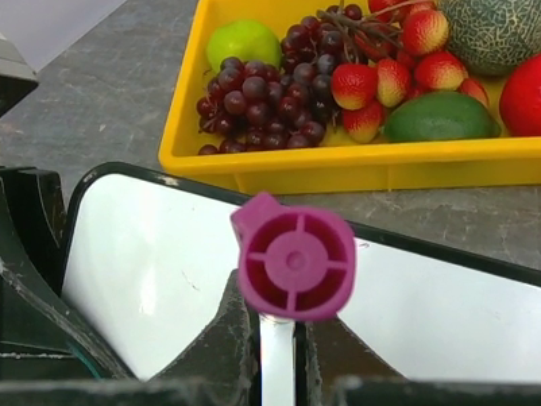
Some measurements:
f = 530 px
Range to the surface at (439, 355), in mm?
I'd say 192 mm.
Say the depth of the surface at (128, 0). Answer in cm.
The camera is 71.7 cm from the surface at (128, 0).
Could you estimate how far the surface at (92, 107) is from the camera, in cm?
It's 59.0 cm away.
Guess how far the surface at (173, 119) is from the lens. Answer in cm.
46.1 cm or so.
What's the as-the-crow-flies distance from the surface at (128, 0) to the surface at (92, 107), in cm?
I get 20.8 cm.
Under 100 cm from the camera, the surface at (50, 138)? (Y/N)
Y.
